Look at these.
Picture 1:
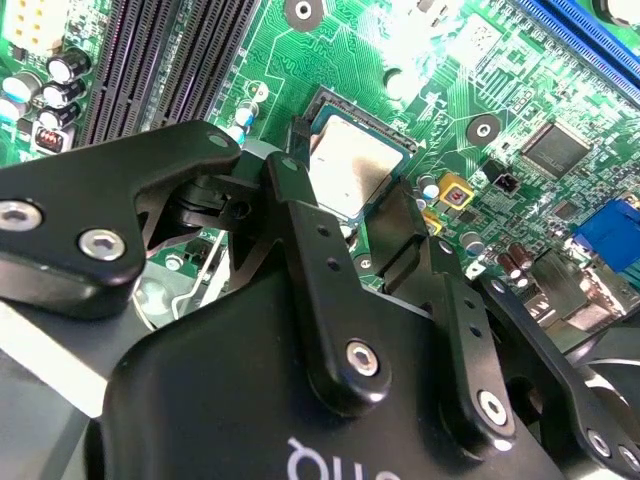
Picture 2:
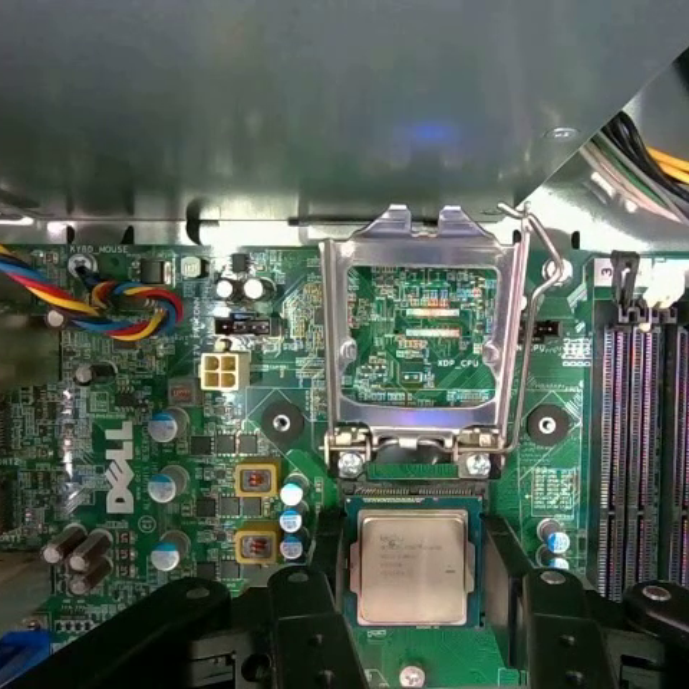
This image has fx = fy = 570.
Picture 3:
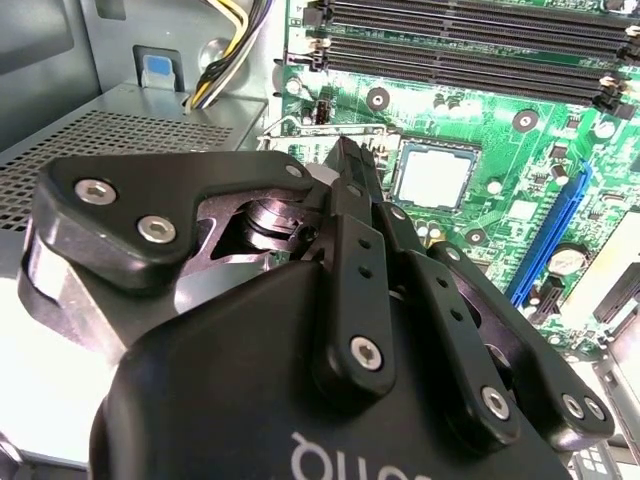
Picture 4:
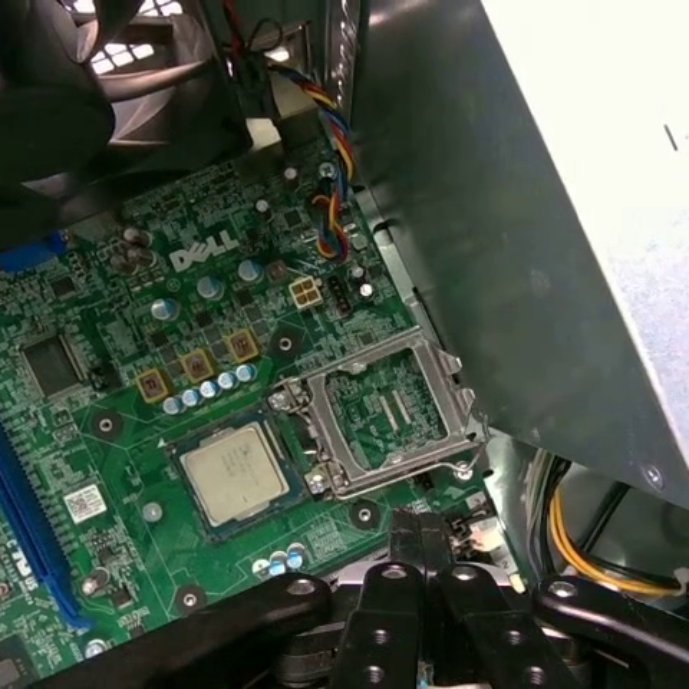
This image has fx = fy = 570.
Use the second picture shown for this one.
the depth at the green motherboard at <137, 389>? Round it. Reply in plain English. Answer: Roughly 6 inches from the viewpoint.
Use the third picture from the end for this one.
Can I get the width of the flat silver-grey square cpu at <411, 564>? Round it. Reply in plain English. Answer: About 1 inch across.
